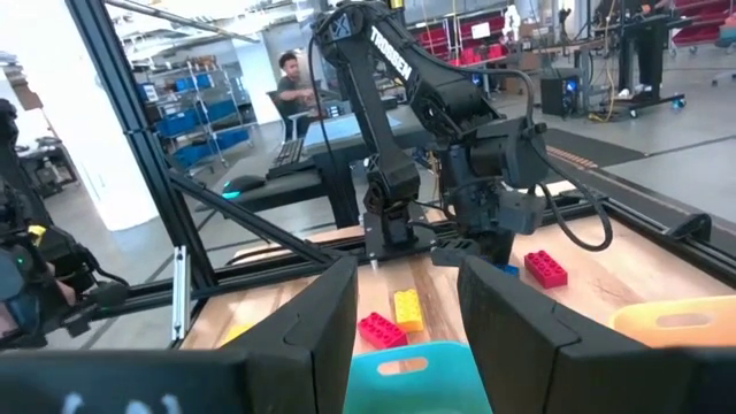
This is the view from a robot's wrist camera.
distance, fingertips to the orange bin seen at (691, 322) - 0.361 m
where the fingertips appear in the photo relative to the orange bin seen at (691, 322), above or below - above
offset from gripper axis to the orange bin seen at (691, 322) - right by 0.273 m, then down by 0.156 m
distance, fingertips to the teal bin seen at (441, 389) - 0.291 m
